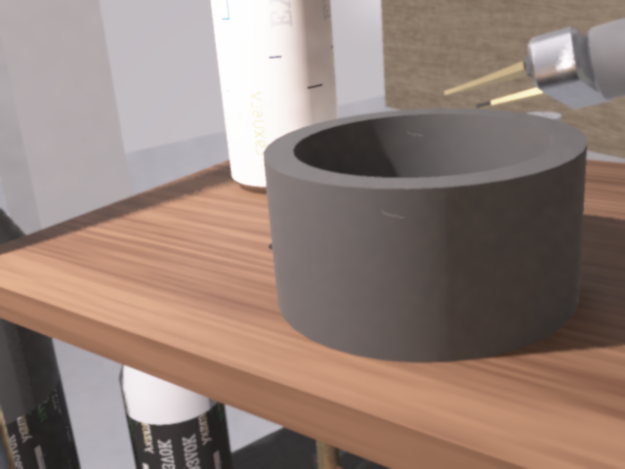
So how far away from us is the spot at (x=595, y=225) in this picture? Use inches. Leave out the unit.
11.1
So how far away from us is the spot at (x=239, y=224) in this picture? Use inches. Leave out the unit.
12.3
So how far away from us is the spot at (x=78, y=422) in this picture? Use inches. Leave out the unit.
82.2
So how far away from us is the spot at (x=331, y=460) in this picture? Use inches. Leave out the unit.
21.2
So how far away from us is the spot at (x=34, y=167) in this picture? Use inches. Leave out the unit.
95.6
So how far away from us is the spot at (x=169, y=419) in this picture? Use inches. Leave out the unit.
17.1
What's the depth of the spot at (x=117, y=441) in this frame? Use inches. Leave out the unit.
78.4
